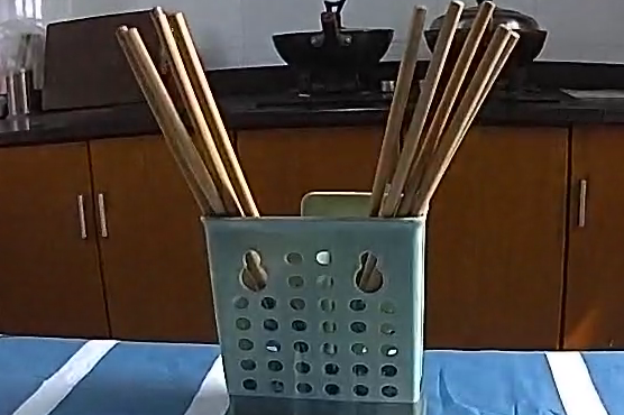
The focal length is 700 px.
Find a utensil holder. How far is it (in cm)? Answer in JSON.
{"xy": [318, 294], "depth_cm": 40.7}
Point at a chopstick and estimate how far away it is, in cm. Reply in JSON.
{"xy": [130, 42], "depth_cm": 32.3}
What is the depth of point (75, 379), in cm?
49.7
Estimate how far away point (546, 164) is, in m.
1.52
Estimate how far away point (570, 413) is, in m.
0.46
